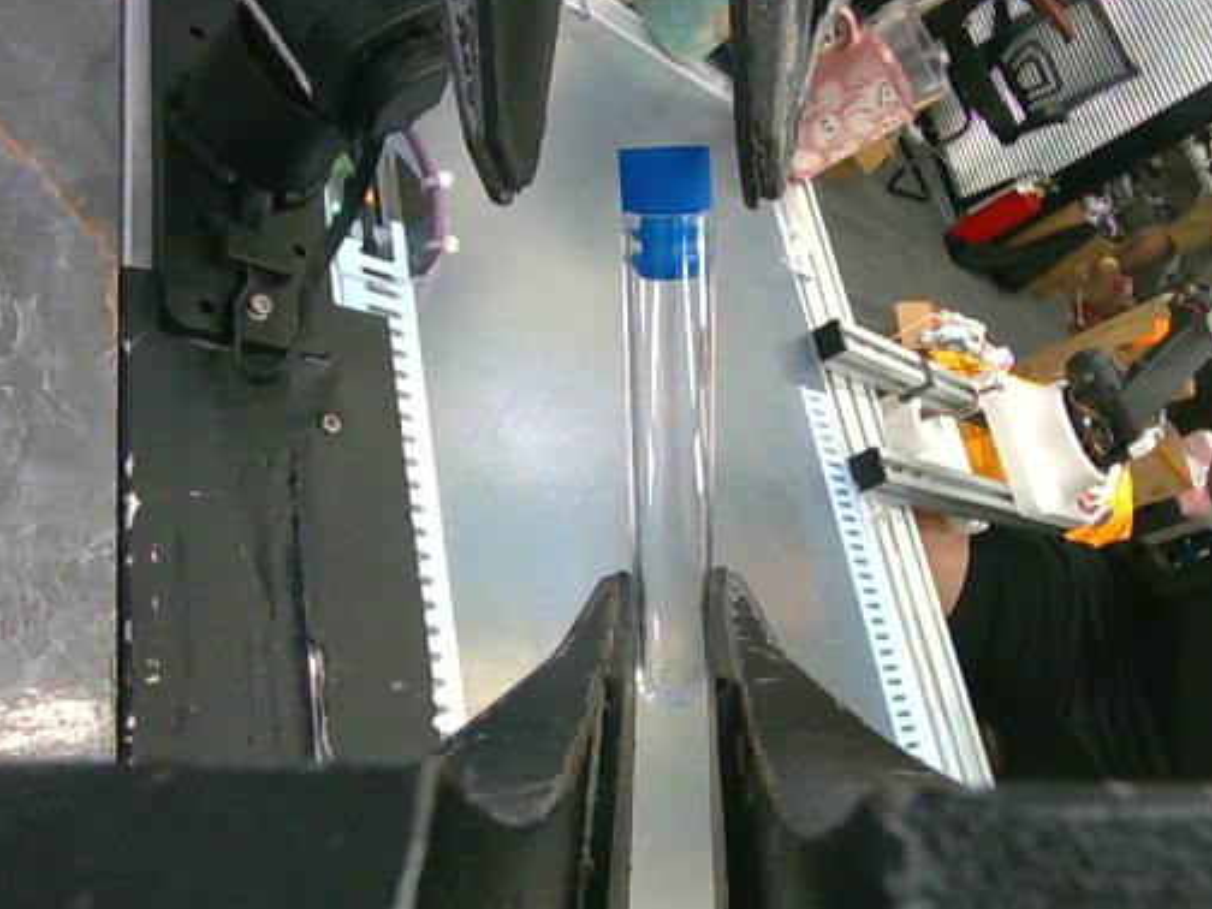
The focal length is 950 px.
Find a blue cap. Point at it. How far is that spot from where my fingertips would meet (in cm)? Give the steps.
Where the fingertips would meet: at (674, 588), depth ≈ 14.9 cm
Blue cap: at (662, 179), depth ≈ 12.2 cm
Forward = object depth - fingertip depth = 12.2 - 14.9 = -2.7 cm
Right of the fingertips ≈ -0.1 cm
Down from the fingertips ≈ -5.6 cm
Total distance = sqrt(forward^2 + right^2 + down^2) = sqrt((-2.7)^2 + (-0.1)^2 + (-5.6)^2) = 6.2 cm
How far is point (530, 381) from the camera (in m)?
0.494
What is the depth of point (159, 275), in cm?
35.7
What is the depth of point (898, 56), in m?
0.810
